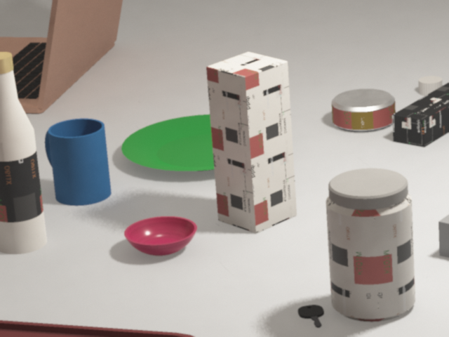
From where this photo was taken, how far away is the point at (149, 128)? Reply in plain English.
The camera is separated from the point at (149, 128) by 7.8 feet.
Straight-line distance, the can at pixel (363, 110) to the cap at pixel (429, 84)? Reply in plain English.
The straight-line distance between the can at pixel (363, 110) and the cap at pixel (429, 84) is 0.5 feet.
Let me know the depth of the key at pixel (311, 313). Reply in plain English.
From where the picture was taken, the key at pixel (311, 313) is about 6.0 feet away.
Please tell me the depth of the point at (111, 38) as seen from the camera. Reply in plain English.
The point at (111, 38) appears at a camera distance of 9.1 feet.
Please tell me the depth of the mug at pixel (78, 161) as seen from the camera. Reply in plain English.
The picture puts the mug at pixel (78, 161) at a depth of 7.0 feet.
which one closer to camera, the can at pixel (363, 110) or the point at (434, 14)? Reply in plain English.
Comparing the can at pixel (363, 110) with the point at (434, 14), the nearer to the camera is the can at pixel (363, 110).
